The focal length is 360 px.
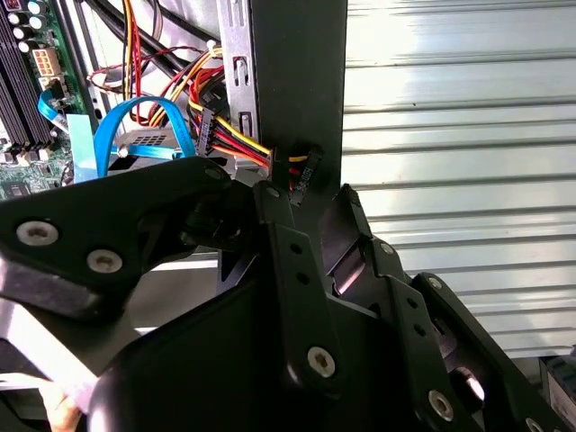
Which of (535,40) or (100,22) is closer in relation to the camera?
(100,22)

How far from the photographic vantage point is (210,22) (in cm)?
28.0

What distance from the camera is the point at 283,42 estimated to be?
136mm

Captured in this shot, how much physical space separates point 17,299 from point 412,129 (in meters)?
0.335

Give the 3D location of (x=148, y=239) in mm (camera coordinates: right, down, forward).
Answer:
(-35, 6, 89)

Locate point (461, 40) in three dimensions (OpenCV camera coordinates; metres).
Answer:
(0.147, -0.146, 0.296)

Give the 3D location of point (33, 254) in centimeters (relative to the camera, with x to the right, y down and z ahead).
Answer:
(-4.4, 0.7, 6.1)

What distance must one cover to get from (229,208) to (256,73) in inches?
2.56

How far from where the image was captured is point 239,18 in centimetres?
13.3

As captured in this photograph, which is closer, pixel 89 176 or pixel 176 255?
pixel 176 255

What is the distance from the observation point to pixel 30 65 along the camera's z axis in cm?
27.4

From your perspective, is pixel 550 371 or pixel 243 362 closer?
pixel 243 362

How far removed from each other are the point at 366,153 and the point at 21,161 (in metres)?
0.307

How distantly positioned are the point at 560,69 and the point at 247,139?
0.317m

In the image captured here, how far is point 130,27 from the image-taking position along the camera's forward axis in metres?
0.217

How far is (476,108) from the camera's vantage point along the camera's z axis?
0.328 meters

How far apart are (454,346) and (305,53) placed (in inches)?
4.51

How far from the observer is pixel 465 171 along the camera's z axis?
361mm

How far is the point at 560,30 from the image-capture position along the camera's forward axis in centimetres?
29.4

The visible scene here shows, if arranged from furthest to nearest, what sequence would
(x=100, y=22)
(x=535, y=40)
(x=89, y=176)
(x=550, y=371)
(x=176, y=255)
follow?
(x=550, y=371), (x=535, y=40), (x=100, y=22), (x=89, y=176), (x=176, y=255)

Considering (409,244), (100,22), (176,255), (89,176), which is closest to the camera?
(176,255)

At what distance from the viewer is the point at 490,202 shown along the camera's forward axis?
15.01 inches

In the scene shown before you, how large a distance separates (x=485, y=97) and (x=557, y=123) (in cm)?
8.2
